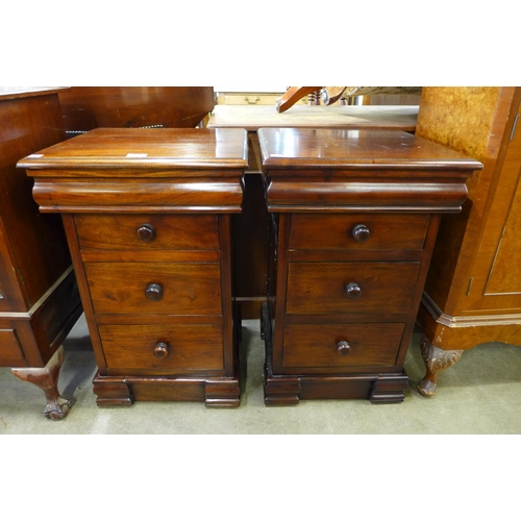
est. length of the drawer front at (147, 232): 30.9 cm
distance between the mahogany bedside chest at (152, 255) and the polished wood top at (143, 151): 22.7 cm
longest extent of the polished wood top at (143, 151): 49.1 cm
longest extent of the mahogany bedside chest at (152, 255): 62.0 cm
